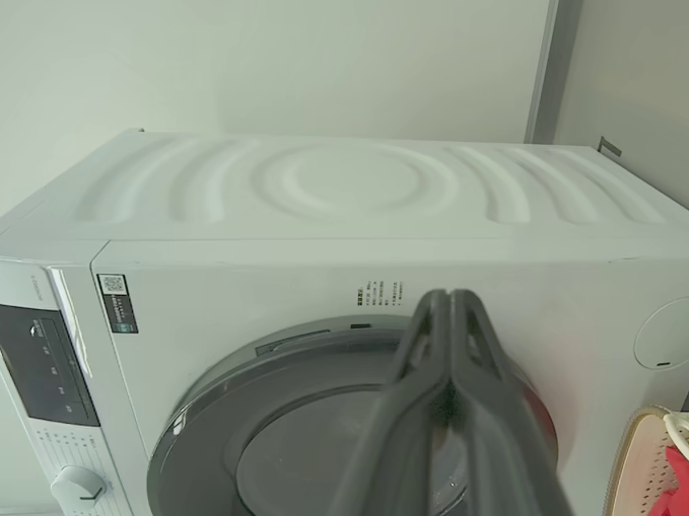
<question>Could you estimate how far the walls at <239, 17> is from the camera? Report lengths in cm. Number only.</question>
<answer>91.9</answer>
<question>Depth check: which is nearer the camera, the spot at pixel <118, 210> or the spot at pixel <233, 64>?</question>
<answer>spot at pixel <118, 210></answer>
<question>How much more depth does the spot at pixel <153, 54> have than the spot at pixel <84, 273>? Report lengths in cm. Number only.</question>
<answer>49.6</answer>
<question>how far is the spot at pixel <84, 273> from the walls at <239, 17> in real life
Report lengths in cm. Number only.</question>
<answer>62.7</answer>
<question>Relative to the camera, is the spot at pixel <284, 17> farther off than the spot at pixel <541, 171>? Answer yes or no.</question>
<answer>Yes.</answer>
